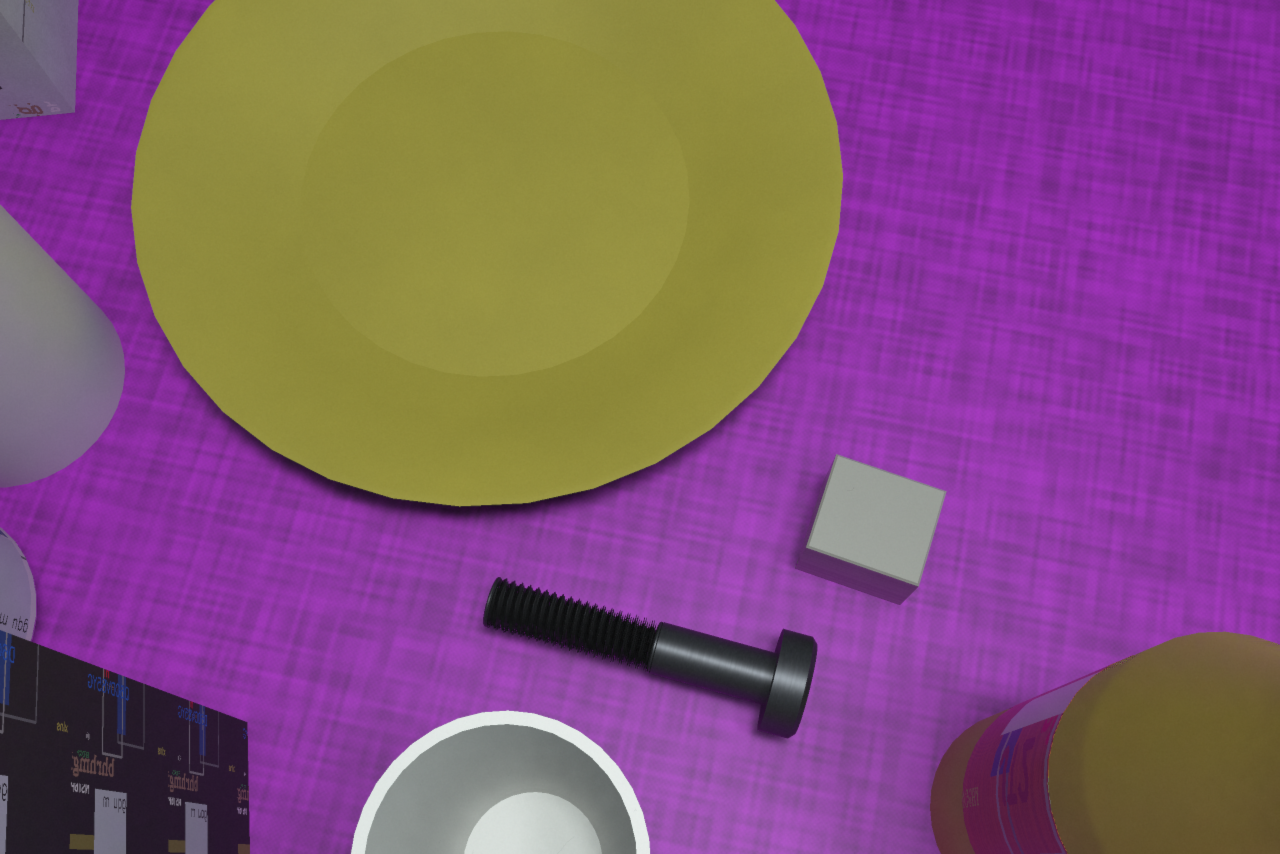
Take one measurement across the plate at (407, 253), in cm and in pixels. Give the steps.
Actual size: about 22.4 cm
Endpoints: (136, 253), (832, 253)
Size in pixels = 832 - 136 = 696 px
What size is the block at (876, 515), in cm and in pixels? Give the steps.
Actual size: about 3.8 cm
Endpoints: (852, 588), (891, 473)
Size in pixels = sqrt((891 - 852)^2 + (588 - 473)^2) = 121 px
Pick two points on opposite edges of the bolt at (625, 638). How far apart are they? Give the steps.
Actual size: about 9.7 cm
Endpoints: (487, 599), (809, 690)
Size in pixels = sqrt((809 - 487)^2 + (690 - 599)^2) = 335 px
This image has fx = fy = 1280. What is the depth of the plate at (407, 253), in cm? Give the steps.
Distance from the camera = focal length * actual size / size in pixels = 1280 * 22.4 / 696 = 41.2 cm
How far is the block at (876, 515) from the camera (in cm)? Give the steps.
Distance from the camera = focal length * actual size / size in pixels = 1280 * 3.8 / 121 = 40.2 cm
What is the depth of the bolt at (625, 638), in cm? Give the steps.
Distance from the camera = focal length * actual size / size in pixels = 1280 * 9.7 / 335 = 37.1 cm
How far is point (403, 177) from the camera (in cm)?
44.2
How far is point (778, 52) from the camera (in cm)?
43.9
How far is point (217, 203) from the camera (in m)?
0.428
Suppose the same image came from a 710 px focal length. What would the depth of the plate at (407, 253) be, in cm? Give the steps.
Distance from the camera = focal length * actual size / size in pixels = 710 * 22.4 / 696 = 22.9 cm
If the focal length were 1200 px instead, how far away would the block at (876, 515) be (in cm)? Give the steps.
Distance from the camera = focal length * actual size / size in pixels = 1200 * 3.8 / 121 = 37.7 cm
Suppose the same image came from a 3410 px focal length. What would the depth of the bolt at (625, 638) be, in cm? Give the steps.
Distance from the camera = focal length * actual size / size in pixels = 3410 * 9.7 / 335 = 98.7 cm
